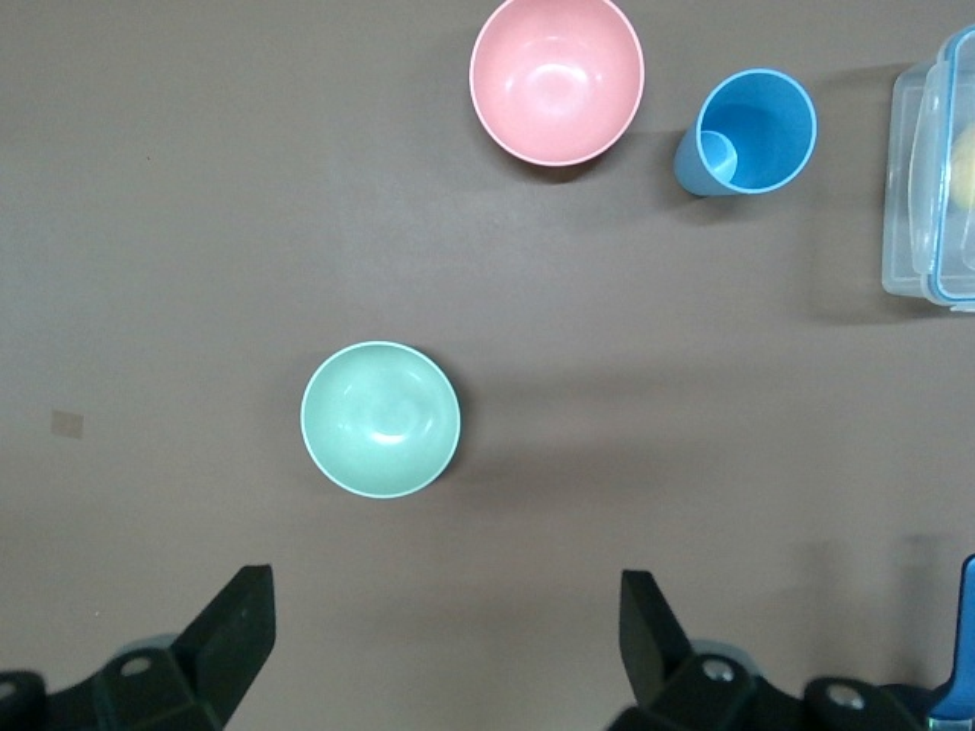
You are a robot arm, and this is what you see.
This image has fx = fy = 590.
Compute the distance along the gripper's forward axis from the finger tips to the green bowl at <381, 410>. 38.0 centimetres
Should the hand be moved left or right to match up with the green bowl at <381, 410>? left
